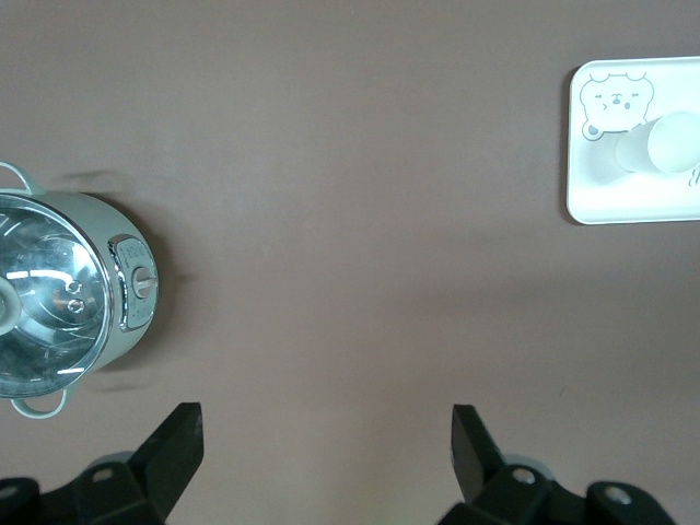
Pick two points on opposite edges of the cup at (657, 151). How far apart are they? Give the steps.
Actual size ≈ 6.4 cm
Edges: (657, 118), (657, 172)
Size in pixels = 172 − 118 = 54 px
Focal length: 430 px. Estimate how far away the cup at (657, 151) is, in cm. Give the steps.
Depth = focal length × actual size ÷ size in pixels = 430 × 6.4 ÷ 54 = 51.0 cm
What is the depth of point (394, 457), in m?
0.661
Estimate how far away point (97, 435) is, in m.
0.653
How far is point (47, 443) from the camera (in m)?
0.654
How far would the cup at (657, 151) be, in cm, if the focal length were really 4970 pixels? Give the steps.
Depth = focal length × actual size ÷ size in pixels = 4970 × 6.4 ÷ 54 = 589.0 cm
